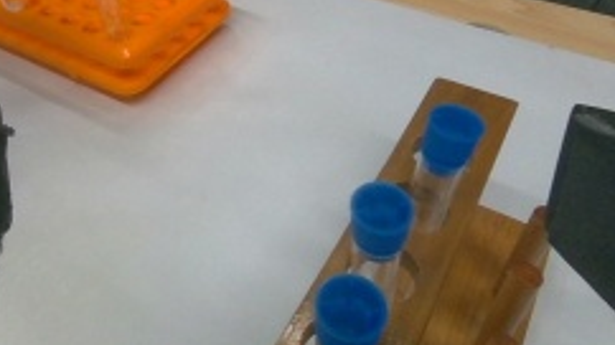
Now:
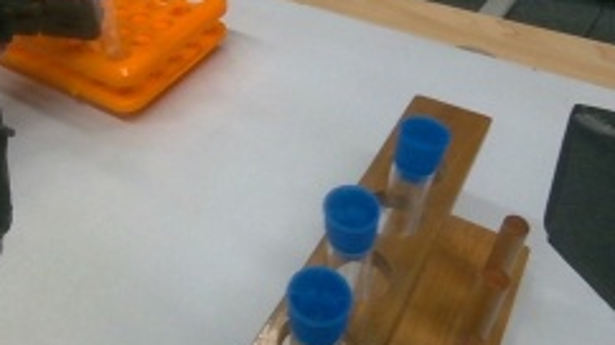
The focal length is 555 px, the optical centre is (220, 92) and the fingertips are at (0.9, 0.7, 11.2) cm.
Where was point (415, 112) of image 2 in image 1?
[441, 98]
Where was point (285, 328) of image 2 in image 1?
[309, 331]
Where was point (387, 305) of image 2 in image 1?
[415, 308]
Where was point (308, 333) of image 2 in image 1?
out of view
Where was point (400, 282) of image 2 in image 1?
[428, 282]
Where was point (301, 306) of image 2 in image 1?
[331, 318]
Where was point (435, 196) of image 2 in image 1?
[464, 188]
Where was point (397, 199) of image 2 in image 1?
[422, 191]
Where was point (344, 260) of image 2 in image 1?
[370, 260]
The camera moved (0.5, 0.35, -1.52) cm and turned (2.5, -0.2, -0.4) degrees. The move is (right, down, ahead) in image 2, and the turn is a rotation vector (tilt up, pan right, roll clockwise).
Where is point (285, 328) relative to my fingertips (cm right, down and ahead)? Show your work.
Same point in image 1: (309, 331)
Lens distortion: small
Corrected for the turn = (309, 331) rotated by (-2.5, 0.2, 0.4) degrees = (311, 361)
Shift in y = 361 - 328 = 33 px
Pixels from centre = 361 - 92 = 269 px
Depth = (focal length × move down - pixels from centre × move ahead) / shift = (555 × 0.35 - 269 × (-1.52)) / 33 = (194.25 - (-408.88)) / 33 = 603.13 / 33 = 18.3 cm
Right of the camera = (x - centre x) × depth / focal length = (285 - 220) × 18.3 / 555 = 2.1 cm
Down from the camera = (y - centre y) × depth / focal length = (328 - 92) × 18.3 / 555 = 7.8 cm
From the fingertips = (right, down, depth) - fingertips = (2.1, 7.8, 18.3) - (0.9, 0.7, 11.2) = (1.2, 7.1, 7.1) cm
Between the fingers? no
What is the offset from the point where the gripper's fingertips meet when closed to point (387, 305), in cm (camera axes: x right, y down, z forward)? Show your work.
Same point in image 1: (415, 308)
Lens distortion: small
Corrected for the turn = (415, 308) rotated by (-2.5, 0.2, 0.4) degrees = (419, 338)
Shift in y = 338 - 305 = 33 px
Pixels from centre = 338 - 92 = 246 px
Depth = (focal length × move down - pixels from centre × move ahead) / shift = (555 × 0.35 - 246 × (-1.52)) / 33 = (194.25 - (-373.92)) / 33 = 568.17 / 33 = 17.2 cm
Right of the camera = (x - centre x) × depth / focal length = (387 - 220) × 17.2 / 555 = 5.2 cm
Down from the camera = (y - centre y) × depth / focal length = (305 - 92) × 17.2 / 555 = 6.6 cm
From the fingertips = (right, down, depth) - fingertips = (5.2, 6.6, 17.2) - (0.9, 0.7, 11.2) = (4.3, 5.9, 6.0) cm
Between the fingers? no
